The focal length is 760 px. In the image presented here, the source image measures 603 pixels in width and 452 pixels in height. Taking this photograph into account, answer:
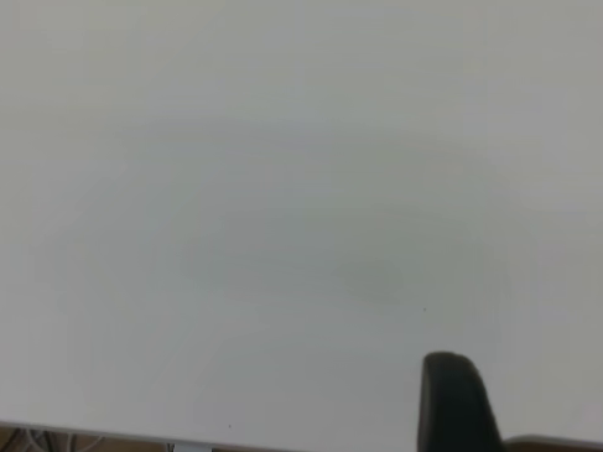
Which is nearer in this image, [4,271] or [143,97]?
[4,271]

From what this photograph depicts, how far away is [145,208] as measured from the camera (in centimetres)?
53.7

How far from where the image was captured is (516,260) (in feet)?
1.679

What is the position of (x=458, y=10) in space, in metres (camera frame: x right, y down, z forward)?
(0.125, -0.172, 0.608)

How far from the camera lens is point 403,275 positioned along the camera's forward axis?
51.0cm

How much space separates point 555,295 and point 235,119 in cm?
25.9

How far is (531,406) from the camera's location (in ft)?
1.537

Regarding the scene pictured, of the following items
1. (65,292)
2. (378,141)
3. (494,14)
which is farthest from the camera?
(494,14)

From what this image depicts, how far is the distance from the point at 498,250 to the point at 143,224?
0.806 ft

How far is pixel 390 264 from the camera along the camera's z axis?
1.684 ft

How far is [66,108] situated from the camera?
1.891 ft

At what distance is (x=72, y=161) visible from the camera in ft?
1.824

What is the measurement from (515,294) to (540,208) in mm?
68

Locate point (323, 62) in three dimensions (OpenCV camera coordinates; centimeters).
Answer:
(1.7, -12.7, 58.9)

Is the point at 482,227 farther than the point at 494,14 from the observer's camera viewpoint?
No

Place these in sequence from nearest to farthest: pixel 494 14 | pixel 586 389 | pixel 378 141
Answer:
1. pixel 586 389
2. pixel 378 141
3. pixel 494 14

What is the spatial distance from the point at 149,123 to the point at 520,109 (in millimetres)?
277

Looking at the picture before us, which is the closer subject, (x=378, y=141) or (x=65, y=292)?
(x=65, y=292)

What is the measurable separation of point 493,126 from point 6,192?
35.4cm

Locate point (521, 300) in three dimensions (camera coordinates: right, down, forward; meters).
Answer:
(0.145, 0.049, 0.500)

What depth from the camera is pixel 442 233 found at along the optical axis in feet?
1.713

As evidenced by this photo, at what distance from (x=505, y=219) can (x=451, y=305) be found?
76mm

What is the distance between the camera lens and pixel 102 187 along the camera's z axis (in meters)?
0.545
